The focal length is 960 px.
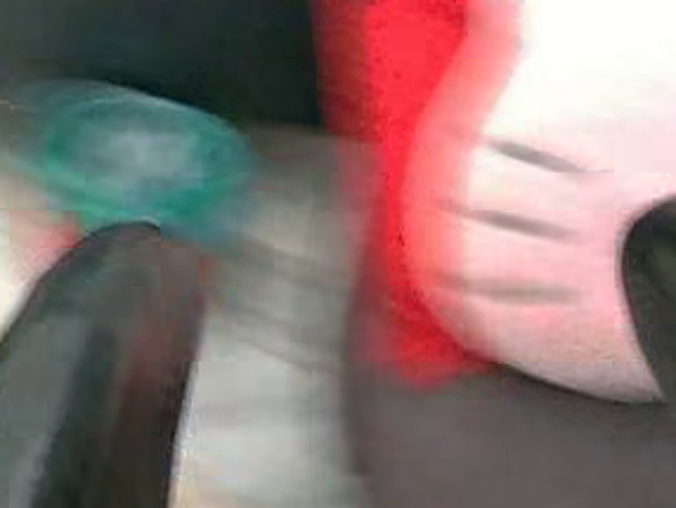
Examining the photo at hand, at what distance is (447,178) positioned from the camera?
25.89 inches

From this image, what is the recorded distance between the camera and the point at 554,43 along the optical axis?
0.64m

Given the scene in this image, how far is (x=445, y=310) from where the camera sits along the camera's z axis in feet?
2.25

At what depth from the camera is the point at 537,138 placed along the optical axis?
0.64 meters

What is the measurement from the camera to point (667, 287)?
0.09 meters

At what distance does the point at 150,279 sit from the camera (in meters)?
0.08

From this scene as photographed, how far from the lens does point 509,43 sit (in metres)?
0.66

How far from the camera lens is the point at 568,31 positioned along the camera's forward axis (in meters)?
0.64

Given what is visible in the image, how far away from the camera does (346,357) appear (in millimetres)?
778
